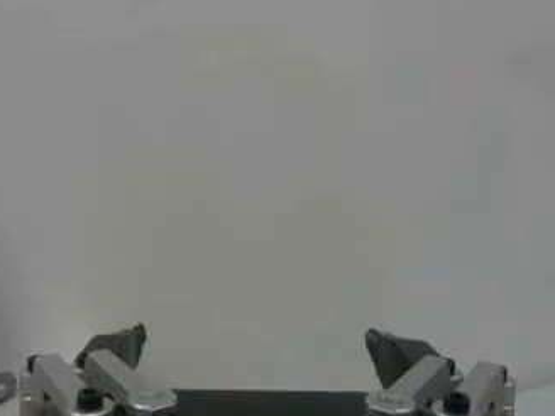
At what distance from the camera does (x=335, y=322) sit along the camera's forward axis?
68.9cm

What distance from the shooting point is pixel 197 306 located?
2.337 feet

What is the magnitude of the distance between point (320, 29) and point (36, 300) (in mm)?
515

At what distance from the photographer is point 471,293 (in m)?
0.667

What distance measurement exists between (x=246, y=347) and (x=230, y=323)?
0.035 meters

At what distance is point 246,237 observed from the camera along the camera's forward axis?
2.288 ft

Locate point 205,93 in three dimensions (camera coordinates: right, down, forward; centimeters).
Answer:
(-9.1, -14.2, 69.2)

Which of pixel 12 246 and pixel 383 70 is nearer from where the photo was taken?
pixel 383 70

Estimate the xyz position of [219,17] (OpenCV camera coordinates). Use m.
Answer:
(-0.073, -0.234, 0.683)

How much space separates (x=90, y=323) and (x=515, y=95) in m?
0.596

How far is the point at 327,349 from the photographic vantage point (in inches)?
27.26

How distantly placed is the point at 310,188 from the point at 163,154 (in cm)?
19.1

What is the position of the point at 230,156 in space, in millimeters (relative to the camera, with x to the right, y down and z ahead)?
(-59, -64, 693)

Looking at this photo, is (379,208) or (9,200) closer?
(379,208)

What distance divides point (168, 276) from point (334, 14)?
1.254 feet

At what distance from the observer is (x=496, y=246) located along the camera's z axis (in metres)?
0.660

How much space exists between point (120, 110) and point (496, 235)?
0.481 m

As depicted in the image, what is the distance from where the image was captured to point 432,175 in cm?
66.4

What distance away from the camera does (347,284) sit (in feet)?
2.247

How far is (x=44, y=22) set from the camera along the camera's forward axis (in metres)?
0.713

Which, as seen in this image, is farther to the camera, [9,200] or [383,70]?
[9,200]
